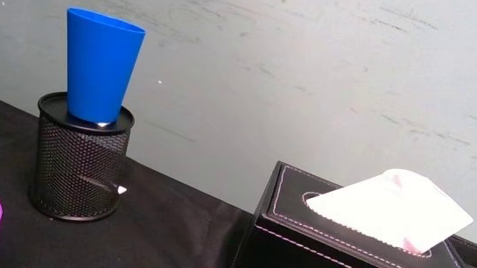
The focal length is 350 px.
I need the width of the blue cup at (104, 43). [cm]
5.1 centimeters, roughly.
